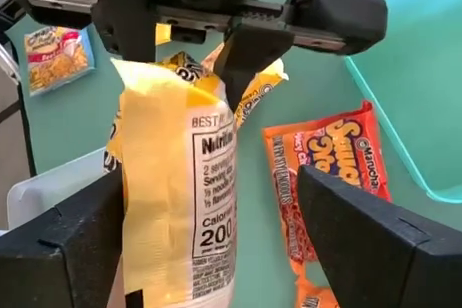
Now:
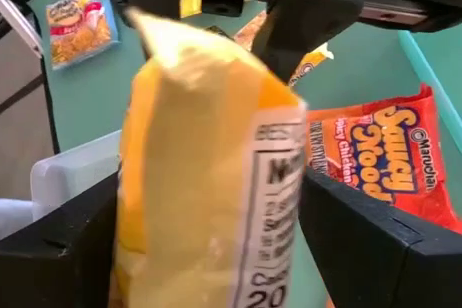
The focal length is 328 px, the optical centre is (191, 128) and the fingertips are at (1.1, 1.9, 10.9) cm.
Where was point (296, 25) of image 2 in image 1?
[246, 51]
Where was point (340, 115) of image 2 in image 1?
[298, 130]
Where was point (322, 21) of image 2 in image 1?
[266, 48]
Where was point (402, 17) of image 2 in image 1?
[327, 44]
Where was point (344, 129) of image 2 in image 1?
[302, 142]
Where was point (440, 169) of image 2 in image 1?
[382, 172]
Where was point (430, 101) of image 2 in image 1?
[370, 114]
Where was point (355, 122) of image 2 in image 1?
[310, 135]
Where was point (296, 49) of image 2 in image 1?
[247, 70]
